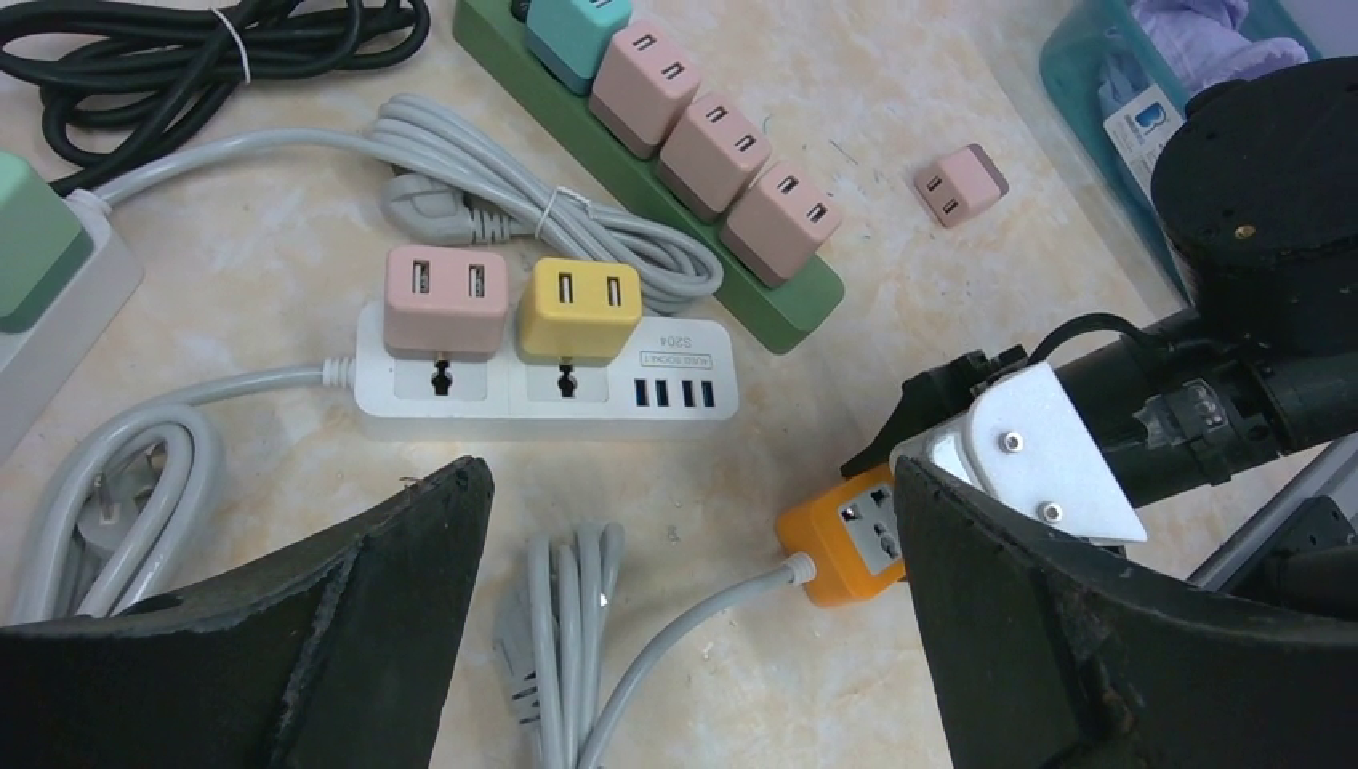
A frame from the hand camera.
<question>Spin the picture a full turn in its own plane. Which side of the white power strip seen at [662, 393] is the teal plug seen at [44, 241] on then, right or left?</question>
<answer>Left.</answer>
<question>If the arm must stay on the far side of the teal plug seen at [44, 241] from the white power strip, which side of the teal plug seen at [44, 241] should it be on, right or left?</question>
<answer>Left.</answer>
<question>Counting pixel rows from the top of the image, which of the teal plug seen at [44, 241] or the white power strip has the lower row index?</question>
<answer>The teal plug.</answer>
